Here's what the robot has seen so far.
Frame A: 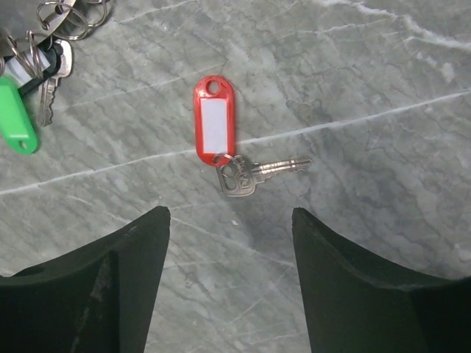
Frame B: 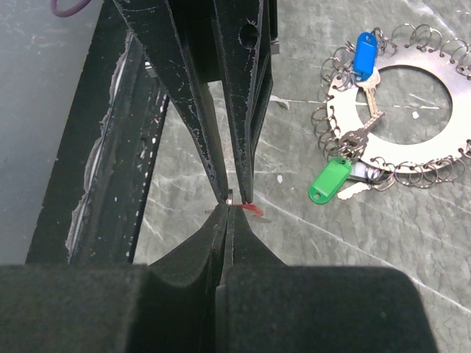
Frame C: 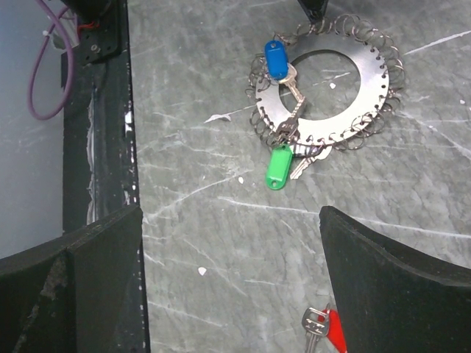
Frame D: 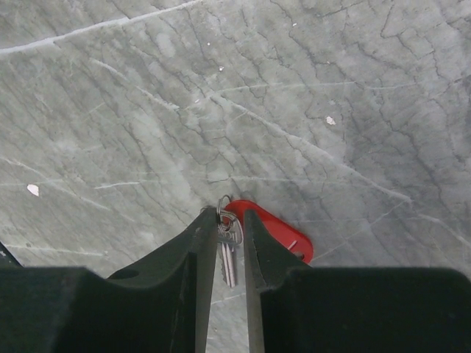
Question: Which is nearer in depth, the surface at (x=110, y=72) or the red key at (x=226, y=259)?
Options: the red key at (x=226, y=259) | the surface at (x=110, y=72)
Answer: the surface at (x=110, y=72)

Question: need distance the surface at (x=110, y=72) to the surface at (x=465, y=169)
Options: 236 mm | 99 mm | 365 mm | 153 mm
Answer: 153 mm

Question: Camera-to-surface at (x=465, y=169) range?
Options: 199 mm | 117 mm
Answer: 117 mm

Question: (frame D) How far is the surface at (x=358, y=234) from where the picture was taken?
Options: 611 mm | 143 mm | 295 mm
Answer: 143 mm

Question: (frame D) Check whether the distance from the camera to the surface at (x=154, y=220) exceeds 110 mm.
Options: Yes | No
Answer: Yes

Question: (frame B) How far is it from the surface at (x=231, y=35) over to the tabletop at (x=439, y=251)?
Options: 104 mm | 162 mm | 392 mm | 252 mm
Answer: 252 mm

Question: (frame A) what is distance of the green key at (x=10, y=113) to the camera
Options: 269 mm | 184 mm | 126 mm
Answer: 184 mm

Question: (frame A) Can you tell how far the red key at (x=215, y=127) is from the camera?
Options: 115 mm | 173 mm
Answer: 173 mm

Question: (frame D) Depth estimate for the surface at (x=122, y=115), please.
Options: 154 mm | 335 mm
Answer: 154 mm

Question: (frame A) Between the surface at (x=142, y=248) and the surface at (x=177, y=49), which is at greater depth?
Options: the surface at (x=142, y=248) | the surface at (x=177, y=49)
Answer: the surface at (x=177, y=49)

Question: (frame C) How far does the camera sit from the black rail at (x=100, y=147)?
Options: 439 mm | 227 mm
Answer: 439 mm

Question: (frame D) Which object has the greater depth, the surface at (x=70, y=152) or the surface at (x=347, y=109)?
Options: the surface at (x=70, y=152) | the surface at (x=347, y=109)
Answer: the surface at (x=70, y=152)

